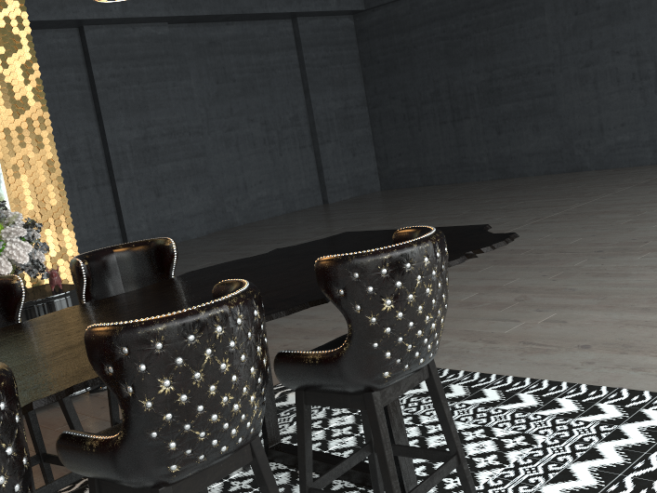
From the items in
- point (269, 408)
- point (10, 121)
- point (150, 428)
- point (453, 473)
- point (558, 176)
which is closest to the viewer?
point (150, 428)

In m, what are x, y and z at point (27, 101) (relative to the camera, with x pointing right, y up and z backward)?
(-2.16, 1.04, -5.90)

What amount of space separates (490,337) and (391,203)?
32.3 ft

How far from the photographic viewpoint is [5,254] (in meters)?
5.04

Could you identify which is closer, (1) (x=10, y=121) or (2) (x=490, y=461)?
(2) (x=490, y=461)

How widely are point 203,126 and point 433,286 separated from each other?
13.2 metres

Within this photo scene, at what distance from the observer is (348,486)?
11.2ft

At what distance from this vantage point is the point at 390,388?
101 inches

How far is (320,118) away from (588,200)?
741 cm

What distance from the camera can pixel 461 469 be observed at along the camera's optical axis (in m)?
2.81

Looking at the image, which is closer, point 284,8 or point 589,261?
point 589,261

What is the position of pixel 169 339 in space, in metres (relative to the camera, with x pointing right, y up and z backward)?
(-0.37, -0.22, -1.91)

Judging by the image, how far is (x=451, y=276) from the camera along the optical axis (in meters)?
7.41

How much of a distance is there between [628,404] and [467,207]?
28.4ft

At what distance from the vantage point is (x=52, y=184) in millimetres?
6016

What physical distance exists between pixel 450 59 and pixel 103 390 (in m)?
12.3

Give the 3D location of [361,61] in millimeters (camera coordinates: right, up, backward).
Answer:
(701, 3985, -17859)

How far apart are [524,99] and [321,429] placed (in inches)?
483

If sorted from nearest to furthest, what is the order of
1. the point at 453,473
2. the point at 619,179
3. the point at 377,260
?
1. the point at 377,260
2. the point at 453,473
3. the point at 619,179

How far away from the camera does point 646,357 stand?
4378 mm

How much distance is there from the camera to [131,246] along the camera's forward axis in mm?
3905

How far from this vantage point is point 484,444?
3.60m

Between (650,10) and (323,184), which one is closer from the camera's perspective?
(650,10)
